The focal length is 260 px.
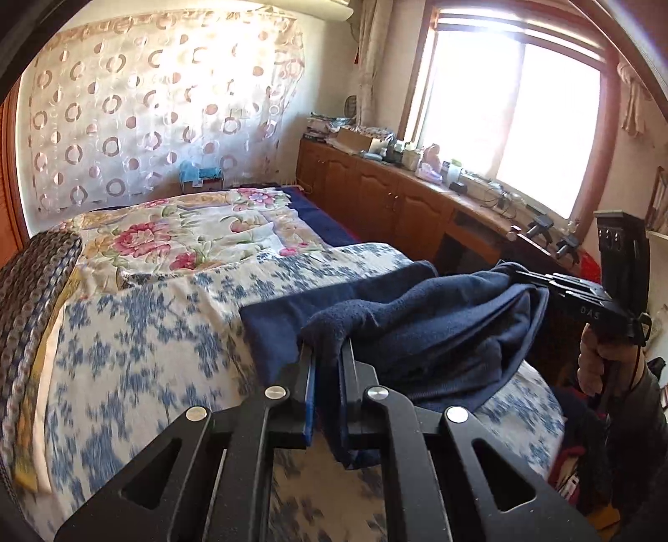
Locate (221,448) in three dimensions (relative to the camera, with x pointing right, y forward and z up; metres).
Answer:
(-0.032, 0.061, -0.051)

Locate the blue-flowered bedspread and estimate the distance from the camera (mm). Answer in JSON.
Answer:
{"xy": [137, 334], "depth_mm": 227}

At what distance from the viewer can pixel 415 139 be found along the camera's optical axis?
5.646ft

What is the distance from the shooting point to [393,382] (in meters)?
0.135

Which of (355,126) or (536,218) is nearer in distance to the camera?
(536,218)

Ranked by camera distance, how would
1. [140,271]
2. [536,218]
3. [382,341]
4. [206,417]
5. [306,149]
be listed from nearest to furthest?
[206,417] < [382,341] < [140,271] < [536,218] < [306,149]

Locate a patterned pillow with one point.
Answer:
[29,300]

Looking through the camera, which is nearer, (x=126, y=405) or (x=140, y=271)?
(x=126, y=405)

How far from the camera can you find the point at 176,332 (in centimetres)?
24.5

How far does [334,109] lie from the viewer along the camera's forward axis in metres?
2.028

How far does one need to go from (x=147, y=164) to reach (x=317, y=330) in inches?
78.96

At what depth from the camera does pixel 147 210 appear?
955 millimetres

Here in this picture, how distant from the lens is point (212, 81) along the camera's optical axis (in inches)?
50.93

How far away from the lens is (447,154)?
1.563 m

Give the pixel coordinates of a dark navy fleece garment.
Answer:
(418, 325)

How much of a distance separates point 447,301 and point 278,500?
0.195m

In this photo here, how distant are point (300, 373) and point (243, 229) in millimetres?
998

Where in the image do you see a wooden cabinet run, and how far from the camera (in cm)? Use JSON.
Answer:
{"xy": [388, 204], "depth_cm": 155.5}

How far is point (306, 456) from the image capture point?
7.03 inches

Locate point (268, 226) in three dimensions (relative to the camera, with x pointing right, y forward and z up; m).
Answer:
(-0.249, 1.051, 0.231)

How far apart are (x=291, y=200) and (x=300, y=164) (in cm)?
98.4
